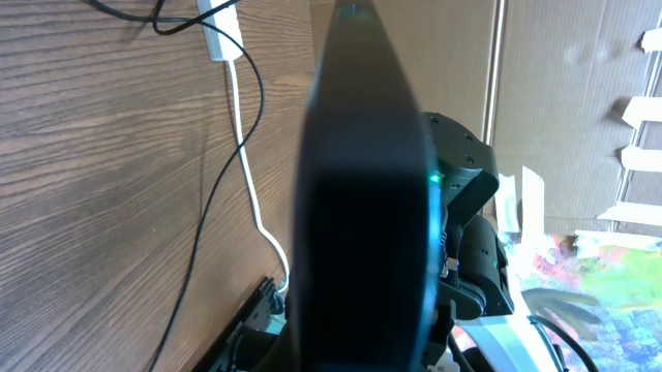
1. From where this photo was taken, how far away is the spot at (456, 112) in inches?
33.1
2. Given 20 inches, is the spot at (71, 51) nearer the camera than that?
Yes
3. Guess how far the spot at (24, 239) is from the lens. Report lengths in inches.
10.9
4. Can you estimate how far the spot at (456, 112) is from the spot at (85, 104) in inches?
30.1
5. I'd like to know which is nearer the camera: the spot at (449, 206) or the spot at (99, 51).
spot at (449, 206)
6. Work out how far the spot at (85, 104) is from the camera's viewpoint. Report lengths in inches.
12.6
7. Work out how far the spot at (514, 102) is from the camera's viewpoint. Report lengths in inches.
31.5
